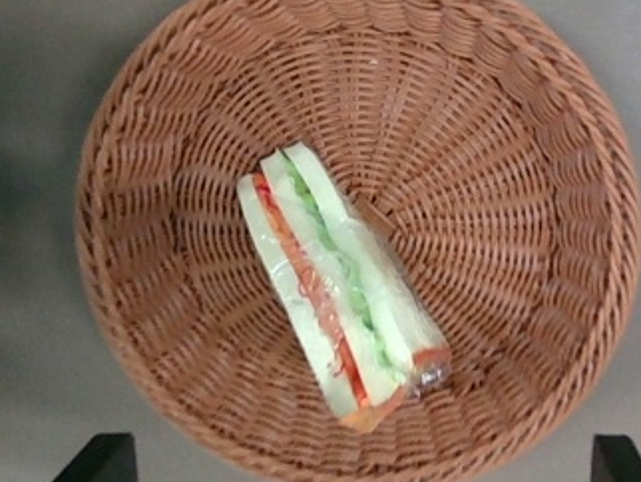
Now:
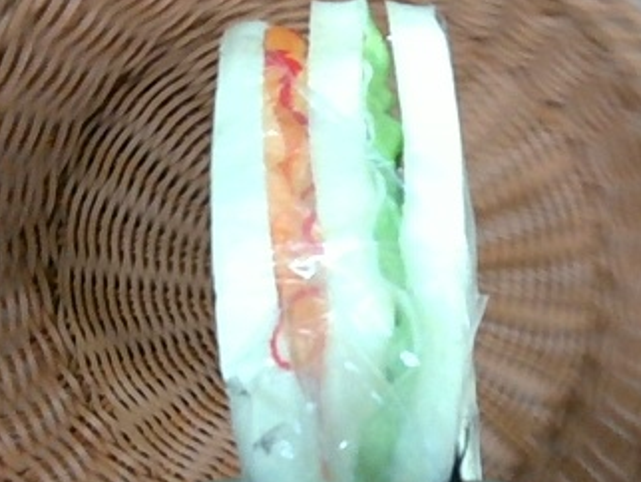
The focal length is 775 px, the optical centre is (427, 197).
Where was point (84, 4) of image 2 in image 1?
[146, 110]
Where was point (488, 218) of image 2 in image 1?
[450, 149]
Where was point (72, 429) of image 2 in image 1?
[238, 372]
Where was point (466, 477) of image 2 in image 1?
on the gripper
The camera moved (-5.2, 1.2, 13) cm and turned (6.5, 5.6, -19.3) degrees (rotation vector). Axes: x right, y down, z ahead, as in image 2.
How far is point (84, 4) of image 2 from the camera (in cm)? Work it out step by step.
In image 1: (146, 110)
Lens distortion: small
Corrected for the turn = (146, 110) rotated by (-6.5, -5.6, 19.3) degrees = (94, 92)
Parallax in y = 92 - 4 = 88 px
Pixels from centre = 92 - 197 = -105 px
Depth = (focal length × move down - pixels from centre × move ahead) / parallax = (775 × 1.2 - (-105) × 13) / 88 = (930 - (-1365)) / 88 = 2295 / 88 = 26.1 cm
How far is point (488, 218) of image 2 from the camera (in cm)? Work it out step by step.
In image 1: (450, 149)
Lens distortion: small
Corrected for the turn = (450, 149) rotated by (-6.5, -5.6, 19.3) degrees = (375, 233)
Parallax in x = 375 - 488 = -113 px
Pixels from centre = 375 - 427 = -52 px
Depth = (focal length × move right - pixels from centre × move ahead) / parallax = (775 × (-5.2) - (-52) × 13) / (-113) = (-4030 - (-676)) / (-113) = -3354 / (-113) = 29.7 cm
